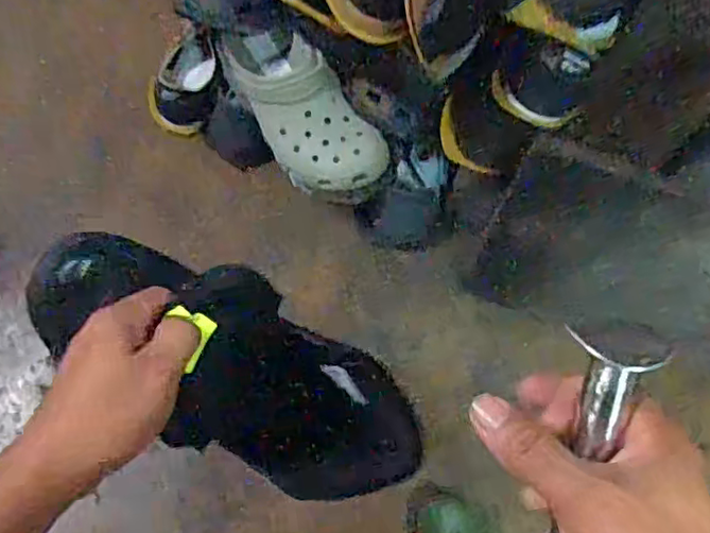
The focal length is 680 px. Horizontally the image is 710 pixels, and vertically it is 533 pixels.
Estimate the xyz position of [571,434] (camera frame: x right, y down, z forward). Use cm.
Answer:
(9.5, 7.4, 29.9)

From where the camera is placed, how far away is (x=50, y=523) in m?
0.324

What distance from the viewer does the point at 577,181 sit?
2.284 ft

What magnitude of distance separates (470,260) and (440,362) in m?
0.130

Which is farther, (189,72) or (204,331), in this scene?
(189,72)

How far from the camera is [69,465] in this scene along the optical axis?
338 mm

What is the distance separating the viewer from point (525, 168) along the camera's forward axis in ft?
2.313

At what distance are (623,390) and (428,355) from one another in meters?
0.544

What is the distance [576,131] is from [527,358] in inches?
10.21

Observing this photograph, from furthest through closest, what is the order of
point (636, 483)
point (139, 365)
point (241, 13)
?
point (241, 13) → point (139, 365) → point (636, 483)

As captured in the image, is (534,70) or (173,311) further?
(534,70)

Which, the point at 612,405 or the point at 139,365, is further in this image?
the point at 139,365

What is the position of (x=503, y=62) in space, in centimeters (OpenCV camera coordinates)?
(14.3, -19.8, 65.8)

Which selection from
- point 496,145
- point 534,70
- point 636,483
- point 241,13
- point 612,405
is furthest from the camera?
point 241,13

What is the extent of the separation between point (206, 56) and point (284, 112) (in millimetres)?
167

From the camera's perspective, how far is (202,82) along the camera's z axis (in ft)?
2.853

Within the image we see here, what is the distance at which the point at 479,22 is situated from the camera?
65.2cm

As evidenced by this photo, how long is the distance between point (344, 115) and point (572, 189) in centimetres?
26.7

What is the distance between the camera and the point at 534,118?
2.185ft

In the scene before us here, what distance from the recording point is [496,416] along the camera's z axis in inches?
11.80

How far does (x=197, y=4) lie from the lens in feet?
2.742

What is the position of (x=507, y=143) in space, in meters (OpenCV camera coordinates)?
(0.157, -0.126, 0.702)
